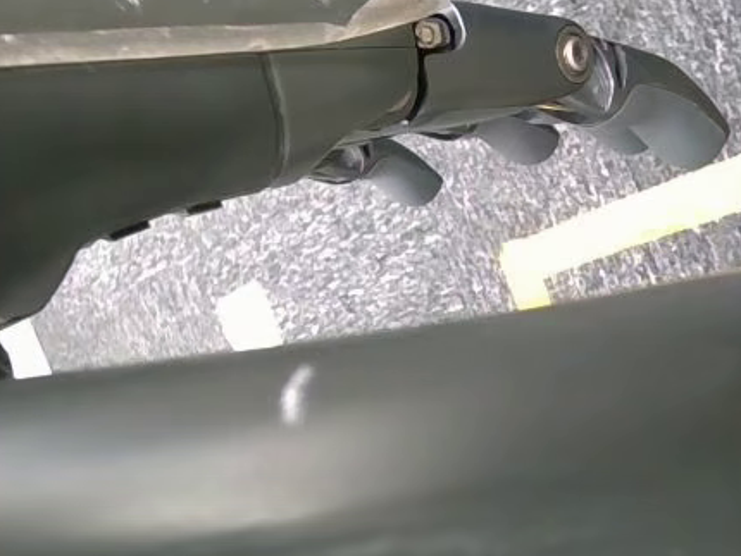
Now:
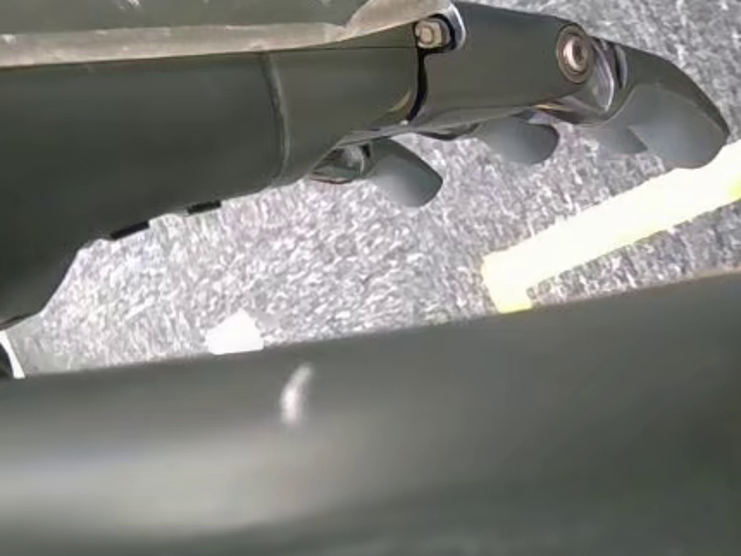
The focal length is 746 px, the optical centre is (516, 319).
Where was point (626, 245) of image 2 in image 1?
[649, 241]
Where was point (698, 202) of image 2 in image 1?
[727, 202]
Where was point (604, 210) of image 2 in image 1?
[628, 204]
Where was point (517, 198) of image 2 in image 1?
[541, 186]
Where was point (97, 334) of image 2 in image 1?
[108, 295]
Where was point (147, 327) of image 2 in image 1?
[158, 291]
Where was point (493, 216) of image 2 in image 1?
[515, 202]
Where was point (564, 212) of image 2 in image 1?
[588, 203]
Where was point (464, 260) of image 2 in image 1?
[483, 246]
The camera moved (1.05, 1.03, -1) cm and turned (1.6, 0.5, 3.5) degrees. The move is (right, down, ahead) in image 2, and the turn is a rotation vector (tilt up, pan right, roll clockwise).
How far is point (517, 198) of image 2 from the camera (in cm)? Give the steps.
Match in image 1: (541, 186)
Lens distortion: small
Corrected for the turn = (541, 186) rotated by (-1.6, -0.5, -3.5) degrees = (527, 206)
Disparity in x = 527 - 517 = 10 px
Pixels from centre = 527 - 516 = 11 px
Depth = (focal length * move right - pixels from centre * move ahead) / disparity = (746 * 1.05 - 11 * (-1)) / 10 = (783.3 - (-11)) / 10 = 794.3 / 10 = 79.4 cm
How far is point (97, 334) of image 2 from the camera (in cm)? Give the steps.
Match in image 1: (108, 295)
Lens distortion: small
Corrected for the turn = (108, 295) rotated by (-1.6, -0.5, -3.5) degrees = (99, 341)
Disparity in y = 341 - 334 = 7 px, too small to triangulate
Depth ~ 132.2 cm
